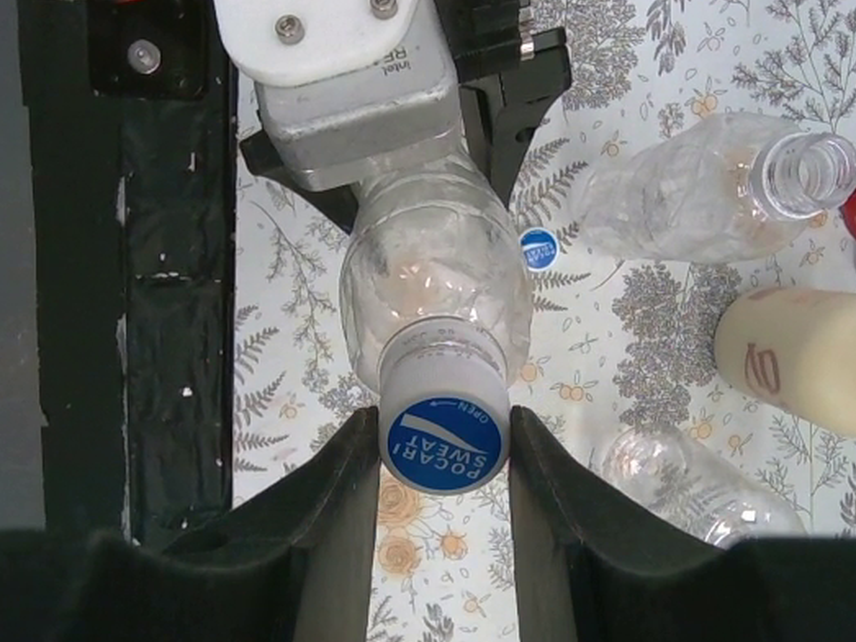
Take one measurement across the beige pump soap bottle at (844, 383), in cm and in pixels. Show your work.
Physical span: about 7.4 cm
Edge pixels: (840, 434), (852, 293)
Span in pixels = sqrt((852 - 840)^2 + (434 - 293)^2) = 142 px
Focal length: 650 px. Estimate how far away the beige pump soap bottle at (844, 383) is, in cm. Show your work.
Depth = focal length * physical span / span in pixels = 650 * 7.4 / 142 = 33.9 cm
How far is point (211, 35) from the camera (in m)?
0.398
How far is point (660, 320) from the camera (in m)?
0.438
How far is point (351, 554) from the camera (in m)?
0.069
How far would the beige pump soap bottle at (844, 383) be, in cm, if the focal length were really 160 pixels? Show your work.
Depth = focal length * physical span / span in pixels = 160 * 7.4 / 142 = 8.3 cm
